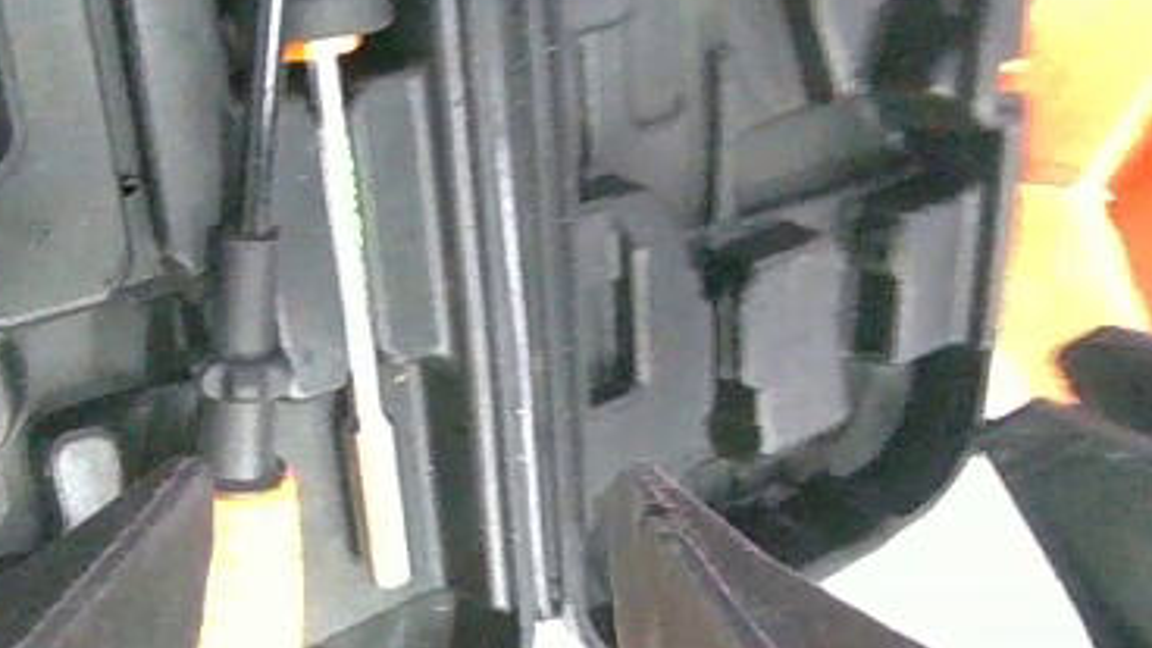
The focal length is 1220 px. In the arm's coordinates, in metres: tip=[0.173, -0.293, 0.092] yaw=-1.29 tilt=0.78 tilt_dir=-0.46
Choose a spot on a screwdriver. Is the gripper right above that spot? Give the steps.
Screwdriver: at (252, 624)
Where the gripper would land: (227, 374)
Offset right in the picture ≈ 0.001 m
Offset up in the picture ≈ -0.044 m
Picture right, in the arm's axes = (cos(yaw), sin(yaw)) = (cos(-1.29), sin(-1.29)) = (0.277, -0.961)
Picture up, in the arm's axes = (-sin(yaw), cos(yaw)) = (0.961, 0.277)
Move = offset right · picture right + offset up · picture up = 0.001 · (0.277, -0.961) + (-0.044) · (0.961, 0.277) = (-0.042, -0.013) m
Target = tip + move = (0.173, -0.293) + (-0.042, -0.013) = (0.131, -0.306) m
Length of the move = √((-0.042)² + (-0.013)²) = 0.044 m
Lined up (within 0.02 m)? 0.044 ≥ 0.02, so no
